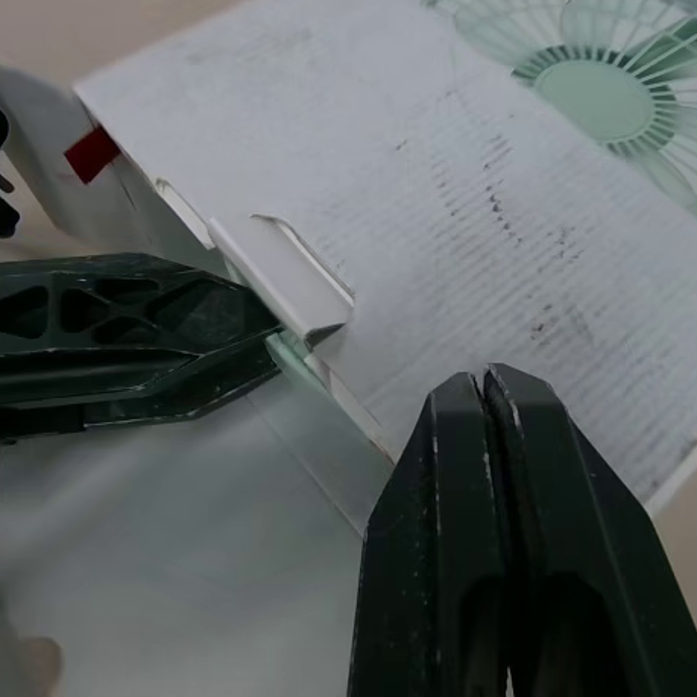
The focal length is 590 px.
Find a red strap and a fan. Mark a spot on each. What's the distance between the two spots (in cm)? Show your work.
Red strap: at (91, 154), depth ≈ 12.6 cm
Fan: at (646, 73), depth ≈ 14.4 cm
Gap across the image ≈ 12.9 cm
Depth gap = 14.4 - 12.6 = 1.8 cm
Distance = √(gap across the image² + depth gap²) = √(12.9² + 1.8²) = 13.0 cm
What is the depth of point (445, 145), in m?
0.13
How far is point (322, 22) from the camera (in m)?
0.14
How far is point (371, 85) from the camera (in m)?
0.14
